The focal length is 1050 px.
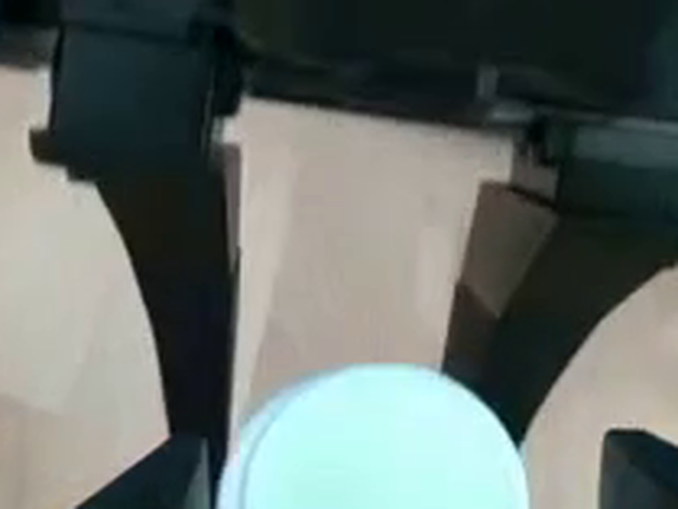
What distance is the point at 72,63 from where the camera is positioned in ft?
0.50

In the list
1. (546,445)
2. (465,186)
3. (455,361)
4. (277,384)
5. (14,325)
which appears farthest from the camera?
(465,186)

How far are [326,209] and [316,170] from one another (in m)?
0.02

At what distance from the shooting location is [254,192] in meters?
0.35

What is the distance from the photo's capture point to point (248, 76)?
0.17 metres

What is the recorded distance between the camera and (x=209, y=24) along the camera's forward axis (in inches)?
6.05

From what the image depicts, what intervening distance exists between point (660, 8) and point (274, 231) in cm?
25.3

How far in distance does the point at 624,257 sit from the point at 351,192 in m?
0.22

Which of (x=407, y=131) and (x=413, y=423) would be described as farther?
(x=407, y=131)

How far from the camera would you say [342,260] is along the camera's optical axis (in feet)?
1.15

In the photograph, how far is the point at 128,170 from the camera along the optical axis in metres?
0.15

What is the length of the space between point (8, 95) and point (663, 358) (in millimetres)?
249

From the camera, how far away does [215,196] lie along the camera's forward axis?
15.6 cm

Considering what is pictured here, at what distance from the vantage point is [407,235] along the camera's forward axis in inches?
14.68

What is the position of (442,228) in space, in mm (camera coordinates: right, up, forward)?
(37, 9, 385)

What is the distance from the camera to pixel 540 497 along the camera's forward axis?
320mm

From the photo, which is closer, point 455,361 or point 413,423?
point 413,423

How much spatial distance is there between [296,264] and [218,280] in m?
0.18

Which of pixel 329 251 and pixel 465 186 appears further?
pixel 465 186

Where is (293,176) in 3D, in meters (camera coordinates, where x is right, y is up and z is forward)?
(-0.016, 0.027, 0.369)

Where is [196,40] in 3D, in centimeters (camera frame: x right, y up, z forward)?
(-2.1, 3.1, 15.3)

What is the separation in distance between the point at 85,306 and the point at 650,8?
223 mm

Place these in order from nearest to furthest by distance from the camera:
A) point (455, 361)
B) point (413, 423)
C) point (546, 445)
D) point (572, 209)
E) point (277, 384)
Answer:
point (413, 423) < point (572, 209) < point (455, 361) < point (277, 384) < point (546, 445)
